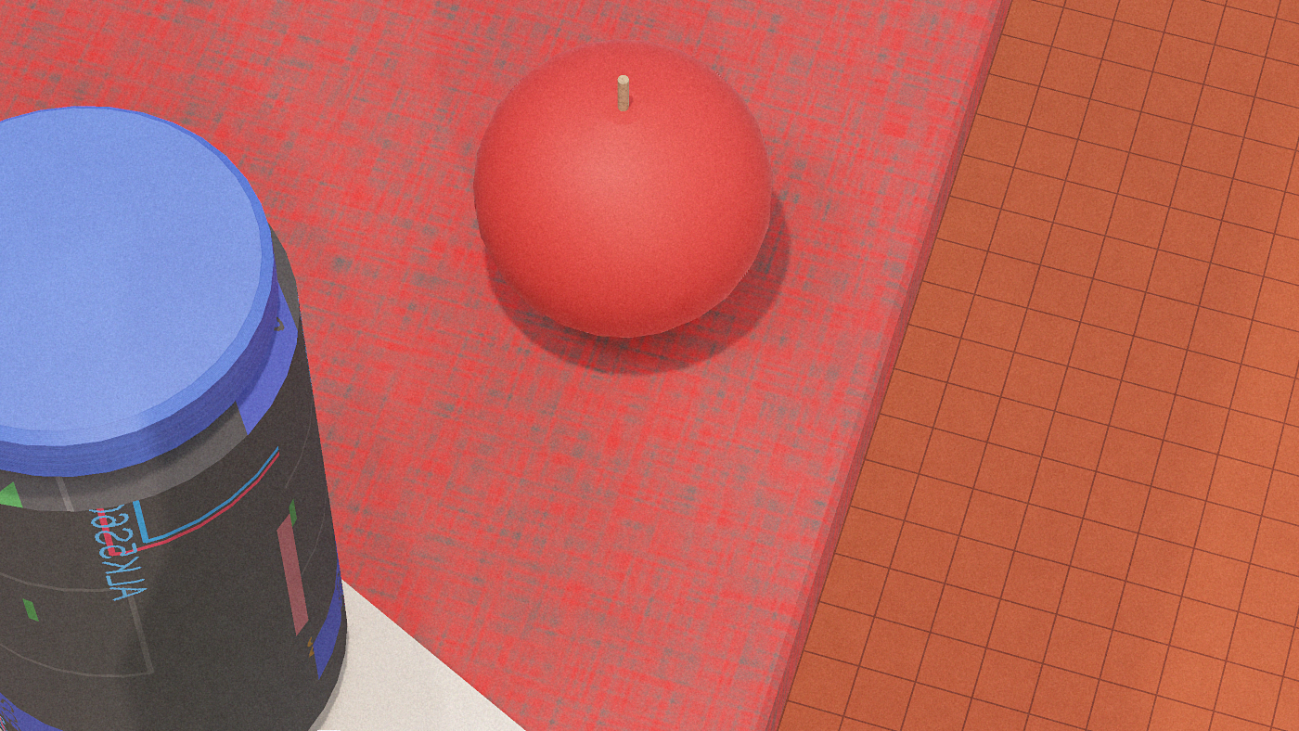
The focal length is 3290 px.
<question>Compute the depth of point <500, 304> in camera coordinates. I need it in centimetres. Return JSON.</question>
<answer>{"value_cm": 78.4}</answer>
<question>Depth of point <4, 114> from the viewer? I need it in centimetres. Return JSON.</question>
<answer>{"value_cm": 81.3}</answer>
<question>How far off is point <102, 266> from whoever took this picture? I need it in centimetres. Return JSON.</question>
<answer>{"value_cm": 60.3}</answer>
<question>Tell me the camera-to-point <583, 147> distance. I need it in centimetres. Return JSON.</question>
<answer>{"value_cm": 73.2}</answer>
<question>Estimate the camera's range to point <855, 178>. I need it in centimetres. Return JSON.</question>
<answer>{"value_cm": 80.4}</answer>
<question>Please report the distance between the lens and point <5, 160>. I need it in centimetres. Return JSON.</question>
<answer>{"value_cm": 61.5}</answer>
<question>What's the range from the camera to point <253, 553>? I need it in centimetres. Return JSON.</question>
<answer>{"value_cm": 64.0}</answer>
